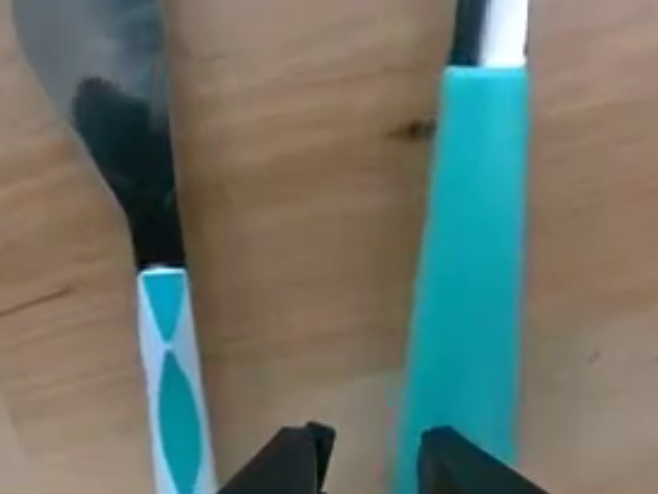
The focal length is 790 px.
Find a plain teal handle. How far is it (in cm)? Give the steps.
Pixel: (468, 303)
Endpoints: (402, 415), (515, 428)
Apparent size = √((515 - 402)² + (428 - 415)²) = 114 px
Physical size ≈ 1.6 cm
Distance = focal length × physical size / apparent size = 790 × 1.6 / 114 = 11.1 cm
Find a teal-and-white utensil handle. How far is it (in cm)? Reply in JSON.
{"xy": [165, 325], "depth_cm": 10.7}
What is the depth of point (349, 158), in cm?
10.7
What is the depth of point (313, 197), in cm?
10.9
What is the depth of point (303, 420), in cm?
12.1
